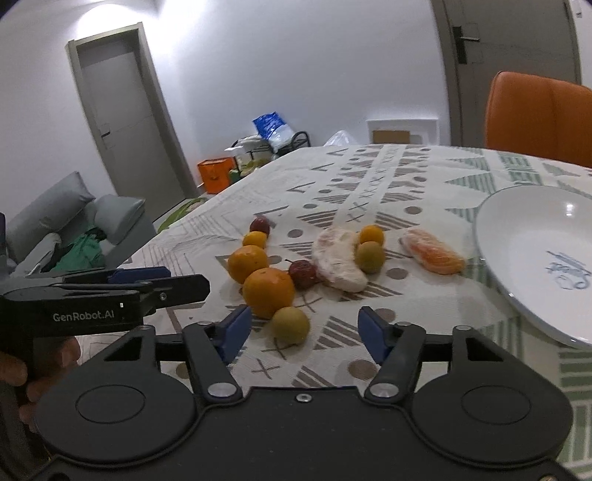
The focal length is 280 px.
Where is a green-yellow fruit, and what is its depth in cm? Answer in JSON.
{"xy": [291, 325], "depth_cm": 18.1}
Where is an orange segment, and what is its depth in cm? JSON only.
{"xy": [433, 252], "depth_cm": 20.7}
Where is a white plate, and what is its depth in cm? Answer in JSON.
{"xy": [533, 255], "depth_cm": 18.3}
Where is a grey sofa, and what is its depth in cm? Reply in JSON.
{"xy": [67, 229], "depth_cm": 149.3}
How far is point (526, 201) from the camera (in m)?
0.209
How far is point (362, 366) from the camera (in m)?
0.161
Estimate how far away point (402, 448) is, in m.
0.038
